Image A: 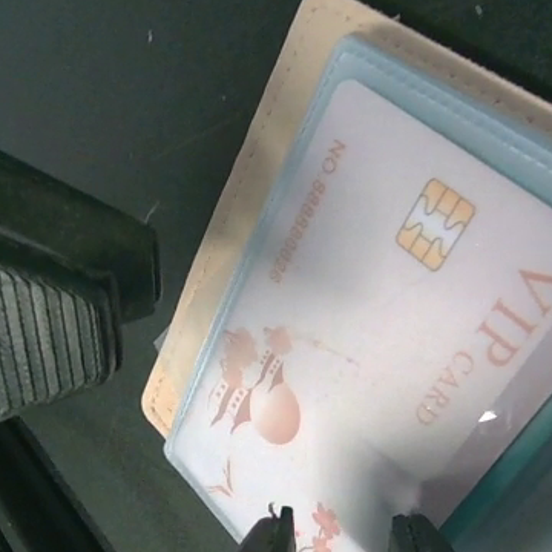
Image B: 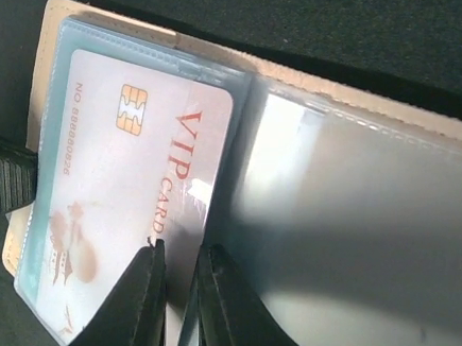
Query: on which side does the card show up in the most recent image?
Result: Left.
